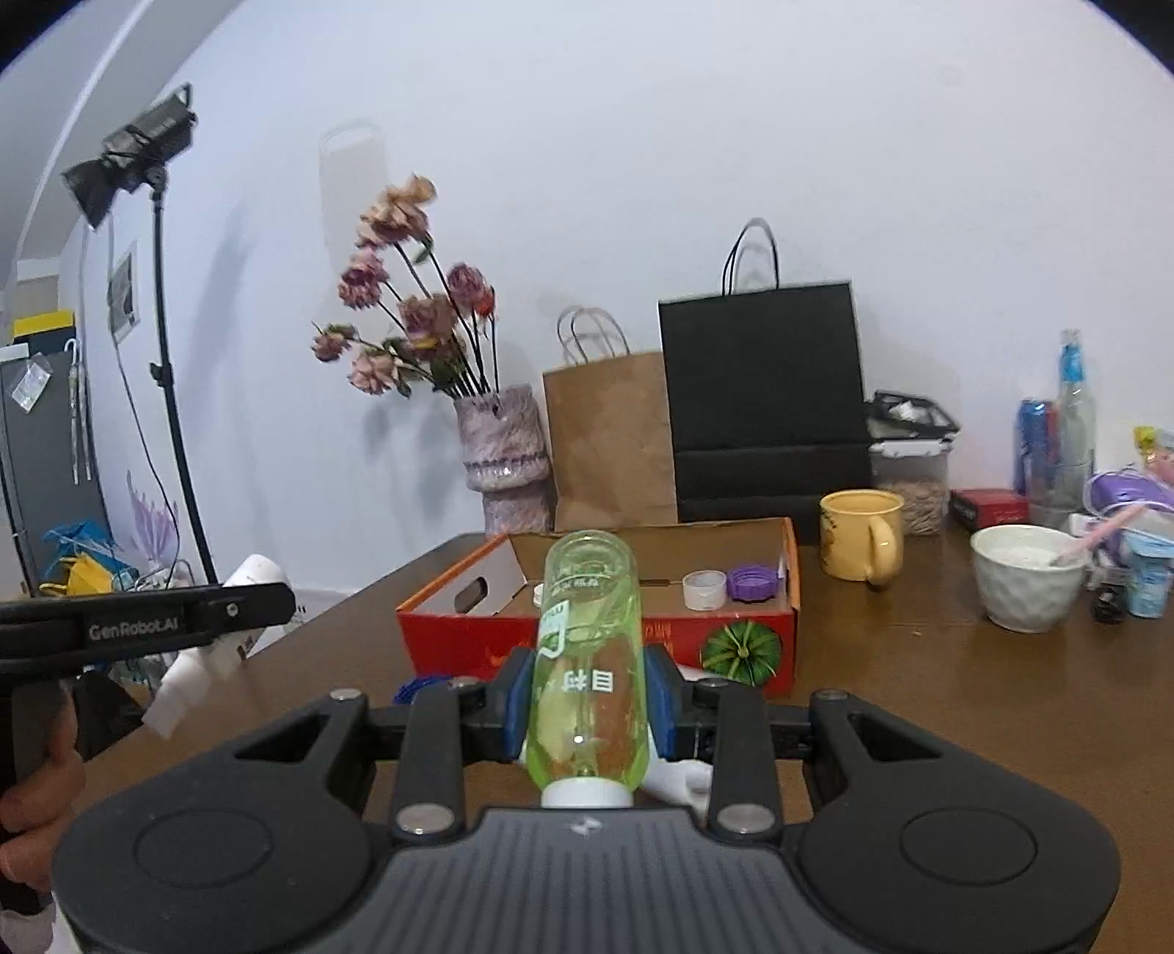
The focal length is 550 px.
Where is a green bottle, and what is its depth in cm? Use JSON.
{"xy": [588, 723], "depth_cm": 11.3}
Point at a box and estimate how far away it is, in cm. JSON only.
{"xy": [462, 624], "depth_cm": 42.6}
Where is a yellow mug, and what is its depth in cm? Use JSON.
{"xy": [862, 541], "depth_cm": 51.0}
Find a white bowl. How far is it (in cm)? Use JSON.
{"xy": [1025, 594], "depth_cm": 33.4}
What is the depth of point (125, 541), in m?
1.83
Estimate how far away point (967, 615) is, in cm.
41.0
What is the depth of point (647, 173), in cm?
69.3
